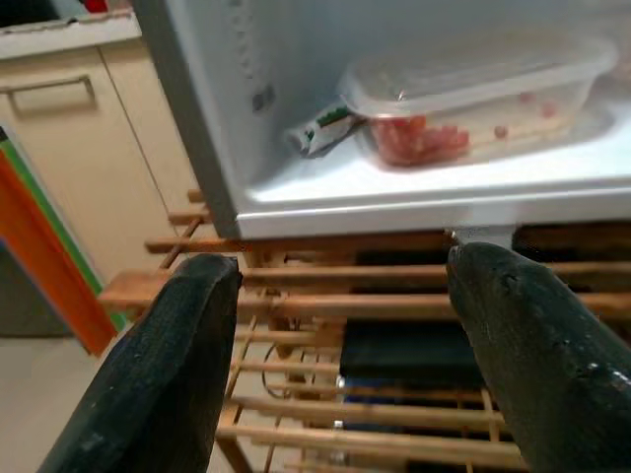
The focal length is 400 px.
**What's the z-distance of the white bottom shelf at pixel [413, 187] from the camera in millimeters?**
Roughly 272 mm from the viewpoint.

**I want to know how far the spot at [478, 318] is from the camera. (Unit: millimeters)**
86 mm.

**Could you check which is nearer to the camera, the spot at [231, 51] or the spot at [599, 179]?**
The spot at [599, 179] is nearer.

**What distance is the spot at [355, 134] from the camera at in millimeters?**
354 mm, roughly.

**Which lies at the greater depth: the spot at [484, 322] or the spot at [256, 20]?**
The farther one is the spot at [256, 20].

